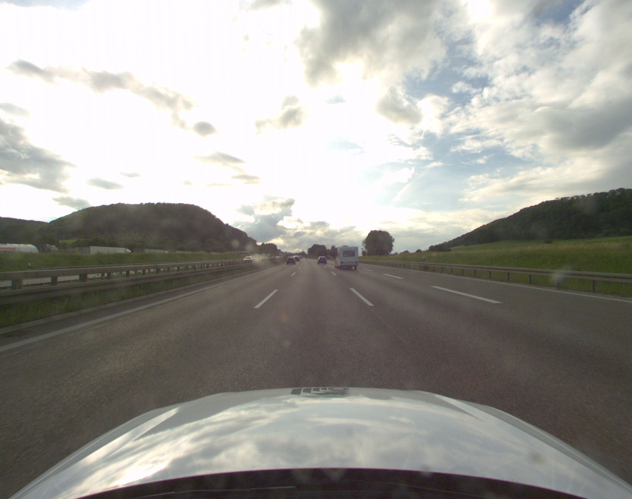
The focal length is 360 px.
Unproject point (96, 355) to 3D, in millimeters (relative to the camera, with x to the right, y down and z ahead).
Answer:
(-3502, 1666, 5655)

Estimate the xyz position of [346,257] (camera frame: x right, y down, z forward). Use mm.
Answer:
(3178, 840, 37122)

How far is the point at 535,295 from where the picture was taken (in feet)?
40.7

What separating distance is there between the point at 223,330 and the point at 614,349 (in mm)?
6759

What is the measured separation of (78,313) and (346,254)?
95.6 ft

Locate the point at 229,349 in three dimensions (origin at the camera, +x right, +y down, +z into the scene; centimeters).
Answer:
(-143, 162, 582)

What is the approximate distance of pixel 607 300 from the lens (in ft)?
35.4

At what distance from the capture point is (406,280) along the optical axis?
20.2 metres

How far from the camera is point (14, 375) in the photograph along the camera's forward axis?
4687 mm

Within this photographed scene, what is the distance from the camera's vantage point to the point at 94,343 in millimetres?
6433

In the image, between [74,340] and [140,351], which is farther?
[74,340]

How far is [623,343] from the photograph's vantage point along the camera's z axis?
18.7 ft

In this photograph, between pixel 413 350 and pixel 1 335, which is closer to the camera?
pixel 413 350

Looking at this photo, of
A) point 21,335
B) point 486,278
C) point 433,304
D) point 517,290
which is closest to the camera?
point 21,335

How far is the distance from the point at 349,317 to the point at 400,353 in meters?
3.25

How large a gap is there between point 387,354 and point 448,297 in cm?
769

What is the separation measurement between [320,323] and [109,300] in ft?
26.0

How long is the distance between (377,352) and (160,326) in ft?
16.8

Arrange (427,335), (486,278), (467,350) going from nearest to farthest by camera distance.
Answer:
1. (467,350)
2. (427,335)
3. (486,278)

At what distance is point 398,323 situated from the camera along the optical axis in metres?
7.75

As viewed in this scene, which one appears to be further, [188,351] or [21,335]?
[21,335]

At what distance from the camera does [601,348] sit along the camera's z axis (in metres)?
5.49

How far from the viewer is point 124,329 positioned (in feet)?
25.2
